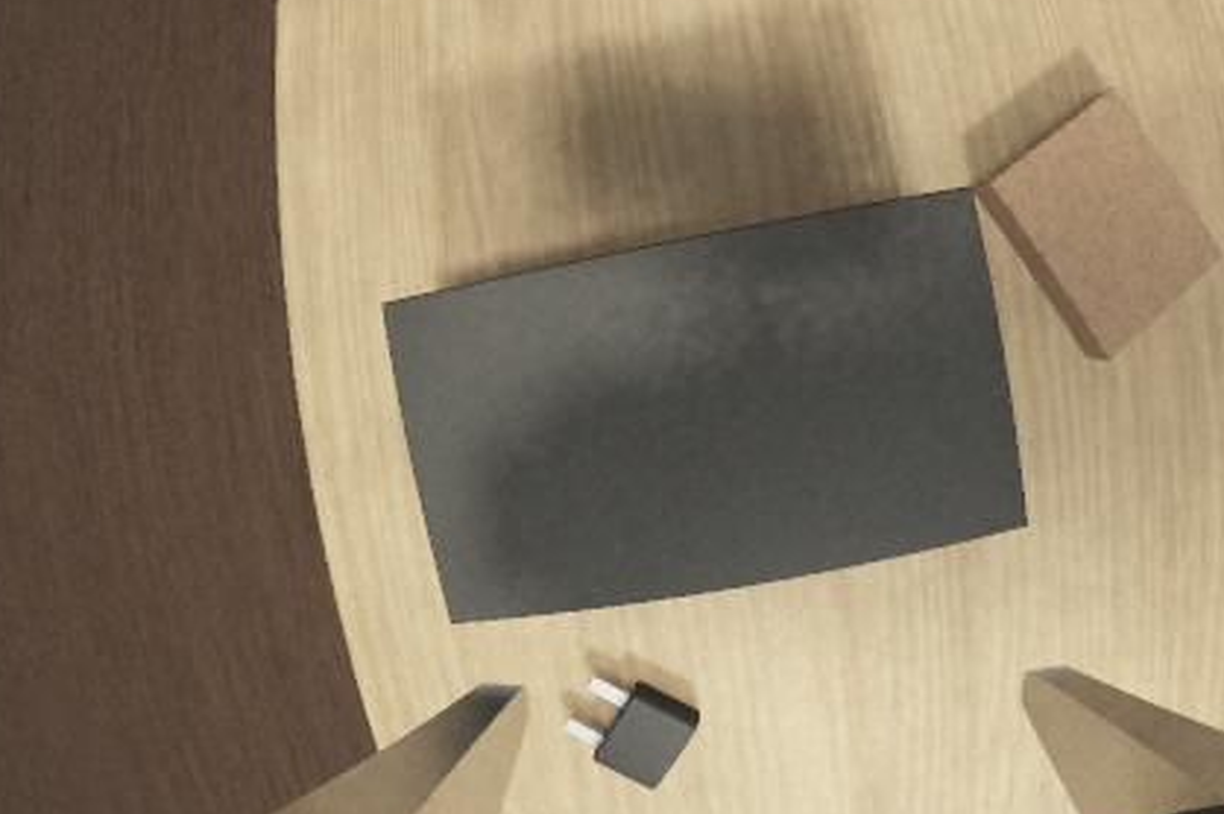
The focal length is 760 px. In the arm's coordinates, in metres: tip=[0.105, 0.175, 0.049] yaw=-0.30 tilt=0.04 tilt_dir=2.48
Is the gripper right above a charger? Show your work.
Charger: at (639, 730)
Spot straight below the gripper: (767, 552)
Offset right in the picture ≈ -0.045 m
Offset up in the picture ≈ -0.092 m
Picture right, in the arm's axes = (cos(yaw), sin(yaw)) = (cos(-0.30), sin(-0.30)) = (0.955, -0.296)
Picture up, in the arm's axes = (-sin(yaw), cos(yaw)) = (0.296, 0.955)
Move = offset right · picture right + offset up · picture up = -0.045 · (0.955, -0.296) + (-0.092) · (0.296, 0.955) = (-0.070, -0.075) m
Goal = tip + move = (0.105, 0.175) + (-0.070, -0.075) = (0.035, 0.100) m
Distance to move = √((-0.070)² + (-0.075)²) = 0.103 m
Lined up (within 0.02 m)? 0.103 ≥ 0.02, so no
